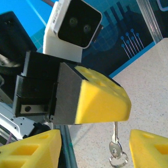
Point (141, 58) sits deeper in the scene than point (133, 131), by 65 centimetres.
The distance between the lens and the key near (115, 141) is 10 centimetres.
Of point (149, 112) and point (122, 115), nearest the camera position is point (122, 115).
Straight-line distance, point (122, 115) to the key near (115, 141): 2 centimetres.
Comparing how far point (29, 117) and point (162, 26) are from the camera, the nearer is point (29, 117).
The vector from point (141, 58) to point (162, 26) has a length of 23 centimetres.
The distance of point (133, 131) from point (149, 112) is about 38 centimetres.
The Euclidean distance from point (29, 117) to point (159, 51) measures 66 centimetres.
